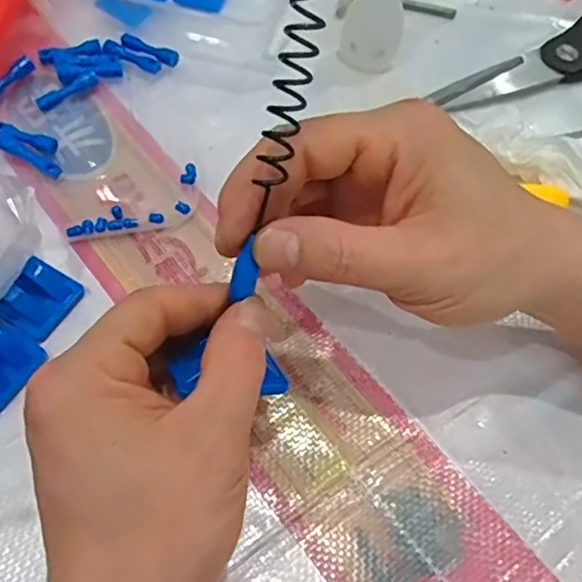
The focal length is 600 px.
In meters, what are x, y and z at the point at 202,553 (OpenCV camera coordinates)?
(-0.026, 0.076, 0.171)

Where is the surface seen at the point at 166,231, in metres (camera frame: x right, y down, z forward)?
(-0.065, -0.031, 0.311)

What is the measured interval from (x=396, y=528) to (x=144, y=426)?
0.13m

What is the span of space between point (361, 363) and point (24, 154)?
21.0 cm

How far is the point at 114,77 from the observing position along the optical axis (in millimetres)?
358

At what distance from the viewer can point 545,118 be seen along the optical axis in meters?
0.37

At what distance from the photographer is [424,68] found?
1.284ft

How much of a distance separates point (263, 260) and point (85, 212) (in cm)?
14.6

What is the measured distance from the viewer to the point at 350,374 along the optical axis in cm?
28.1

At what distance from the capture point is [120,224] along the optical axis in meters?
0.31

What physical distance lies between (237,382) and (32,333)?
0.13 meters

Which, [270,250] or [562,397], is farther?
[562,397]

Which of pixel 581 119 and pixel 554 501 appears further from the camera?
pixel 581 119

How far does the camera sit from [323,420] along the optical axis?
269 mm

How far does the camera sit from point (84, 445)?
169 mm

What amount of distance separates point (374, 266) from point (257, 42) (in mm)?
238

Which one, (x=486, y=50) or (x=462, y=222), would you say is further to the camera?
(x=486, y=50)

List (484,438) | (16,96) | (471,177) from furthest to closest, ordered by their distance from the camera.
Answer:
(16,96) > (484,438) > (471,177)

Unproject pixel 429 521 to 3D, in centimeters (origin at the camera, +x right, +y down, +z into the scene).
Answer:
(5.8, 9.7, 25.1)

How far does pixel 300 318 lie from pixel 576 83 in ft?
0.80

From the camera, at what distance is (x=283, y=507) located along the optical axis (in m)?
0.25

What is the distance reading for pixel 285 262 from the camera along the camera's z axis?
209 millimetres

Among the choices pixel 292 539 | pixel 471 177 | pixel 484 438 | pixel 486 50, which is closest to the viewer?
pixel 471 177
